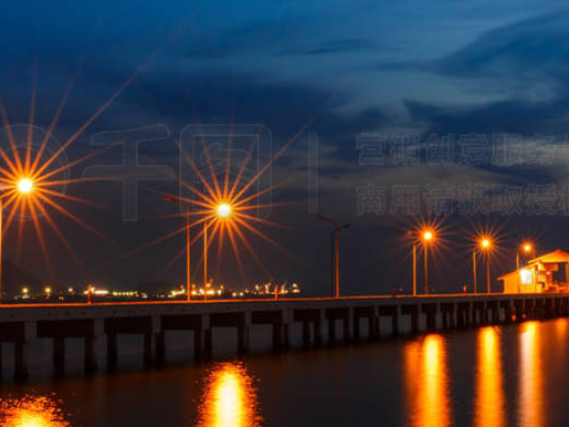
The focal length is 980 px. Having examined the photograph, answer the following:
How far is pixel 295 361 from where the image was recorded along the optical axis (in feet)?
182

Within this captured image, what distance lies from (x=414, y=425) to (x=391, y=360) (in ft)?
85.7

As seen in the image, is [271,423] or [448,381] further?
[448,381]

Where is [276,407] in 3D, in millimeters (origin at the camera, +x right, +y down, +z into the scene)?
(-251, 6915, 35193)

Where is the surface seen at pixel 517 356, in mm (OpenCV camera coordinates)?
(14364, 8833, 59641)

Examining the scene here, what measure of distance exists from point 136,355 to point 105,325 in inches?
630

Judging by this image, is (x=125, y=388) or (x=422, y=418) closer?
(x=422, y=418)

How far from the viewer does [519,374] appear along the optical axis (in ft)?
158

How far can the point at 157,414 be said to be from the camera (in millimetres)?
33003

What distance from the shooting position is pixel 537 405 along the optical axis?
35958mm

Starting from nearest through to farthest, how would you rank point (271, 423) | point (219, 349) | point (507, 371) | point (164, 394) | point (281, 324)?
point (271, 423), point (164, 394), point (507, 371), point (281, 324), point (219, 349)

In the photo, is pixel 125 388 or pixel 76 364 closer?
pixel 125 388

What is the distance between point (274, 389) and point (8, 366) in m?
33.5

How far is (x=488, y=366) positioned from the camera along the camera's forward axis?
52538 mm

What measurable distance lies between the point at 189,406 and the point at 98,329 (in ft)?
40.1

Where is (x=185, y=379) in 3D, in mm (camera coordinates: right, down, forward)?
(-4463, 7523, 44908)

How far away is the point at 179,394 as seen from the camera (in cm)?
3900

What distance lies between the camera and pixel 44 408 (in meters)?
34.5

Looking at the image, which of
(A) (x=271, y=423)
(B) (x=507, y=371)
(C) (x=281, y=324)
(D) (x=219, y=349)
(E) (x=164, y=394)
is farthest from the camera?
(D) (x=219, y=349)

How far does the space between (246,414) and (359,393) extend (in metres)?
7.58

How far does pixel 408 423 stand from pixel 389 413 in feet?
8.57

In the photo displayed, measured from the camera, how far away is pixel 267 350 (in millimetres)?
66914

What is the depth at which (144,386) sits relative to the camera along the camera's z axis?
42.0 meters
